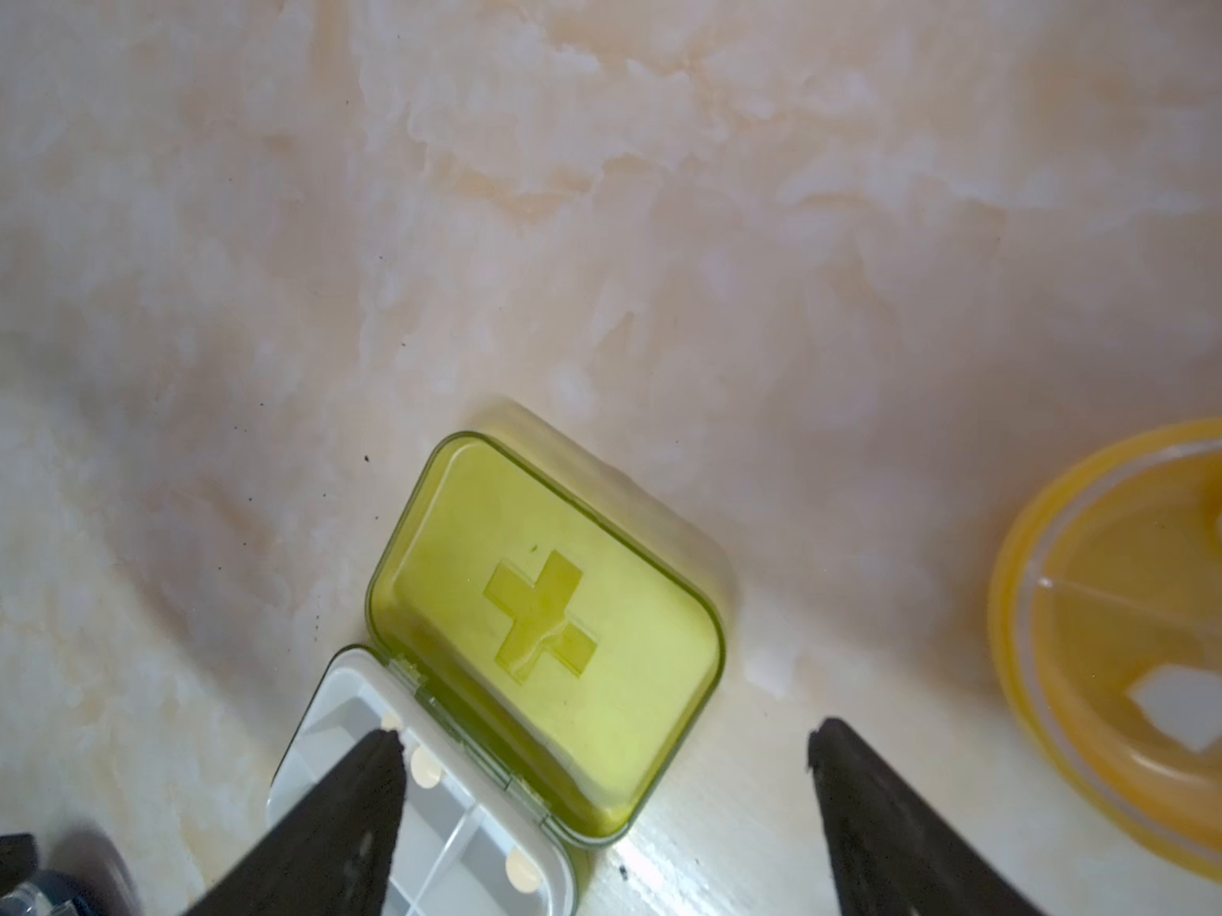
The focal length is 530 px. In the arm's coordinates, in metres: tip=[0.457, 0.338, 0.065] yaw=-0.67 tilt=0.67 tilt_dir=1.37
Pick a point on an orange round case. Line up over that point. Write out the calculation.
Orange round case: at (1180, 657)
Spot straight below the gripper: (674, 689)
Error right in the image ~ 0.101 m
Error up in the image ~ 0.016 m
Image right, in the arm's axes = (cos(yaw), sin(yaw)) = (cos(-0.67), sin(-0.67)) = (0.784, -0.621)
Image up, in the arm's axes = (-sin(yaw), cos(yaw)) = (0.621, 0.784)
Move = error right * image right + error up * image up = 0.101 * (0.784, -0.621) + 0.016 * (0.621, 0.784) = (0.089, -0.050) m
Goal = tip + move = (0.457, 0.338) + (0.089, -0.050) = (0.546, 0.288) m
Length of the move = sqrt(0.089**2 + (-0.050)**2) = 0.102 m
Lined up to begin with (within 0.02 m)? 0.102 >= 0.02, so no
